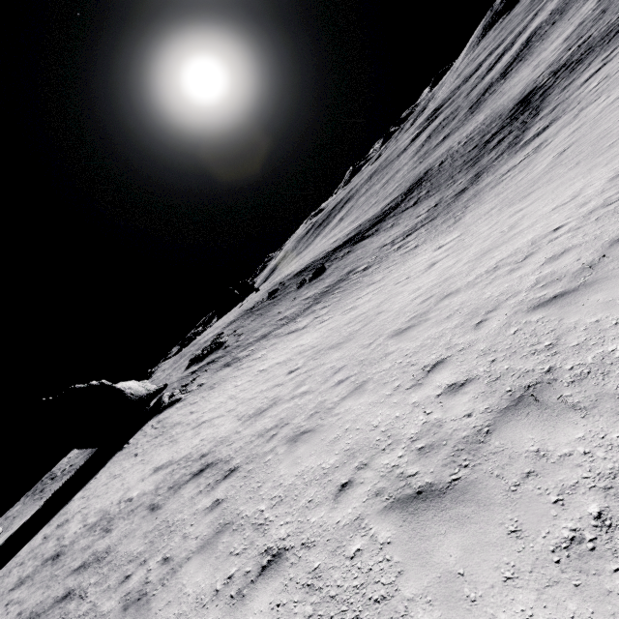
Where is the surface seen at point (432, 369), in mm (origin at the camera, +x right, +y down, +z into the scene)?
(2383, 1168, 5980)

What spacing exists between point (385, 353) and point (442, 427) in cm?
411

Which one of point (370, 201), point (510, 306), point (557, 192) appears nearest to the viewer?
point (510, 306)

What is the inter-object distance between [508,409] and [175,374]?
114 feet

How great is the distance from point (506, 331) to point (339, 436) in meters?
3.62

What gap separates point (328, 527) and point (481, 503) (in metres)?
2.08

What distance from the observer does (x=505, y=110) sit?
3472 cm

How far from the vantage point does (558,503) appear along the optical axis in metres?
2.66

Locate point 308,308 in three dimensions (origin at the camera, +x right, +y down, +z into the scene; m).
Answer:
(-0.13, -0.13, 27.81)

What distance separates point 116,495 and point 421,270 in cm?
1719

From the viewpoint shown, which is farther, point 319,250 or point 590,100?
point 319,250

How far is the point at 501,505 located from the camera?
296 cm

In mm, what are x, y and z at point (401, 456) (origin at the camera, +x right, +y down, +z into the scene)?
(1325, 2103, 4441)

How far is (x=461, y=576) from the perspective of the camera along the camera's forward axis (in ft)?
8.74

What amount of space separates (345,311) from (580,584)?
1657 centimetres

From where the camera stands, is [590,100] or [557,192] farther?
[590,100]

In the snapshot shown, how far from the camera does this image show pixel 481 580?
8.37 feet

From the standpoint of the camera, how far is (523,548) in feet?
8.36

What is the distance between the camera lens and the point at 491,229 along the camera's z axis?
1302 cm

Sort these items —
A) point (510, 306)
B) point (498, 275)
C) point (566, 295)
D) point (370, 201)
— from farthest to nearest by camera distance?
point (370, 201) → point (498, 275) → point (510, 306) → point (566, 295)

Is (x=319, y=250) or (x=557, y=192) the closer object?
(x=557, y=192)

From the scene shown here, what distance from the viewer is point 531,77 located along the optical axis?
3581 centimetres

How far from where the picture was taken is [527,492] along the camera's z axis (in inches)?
114
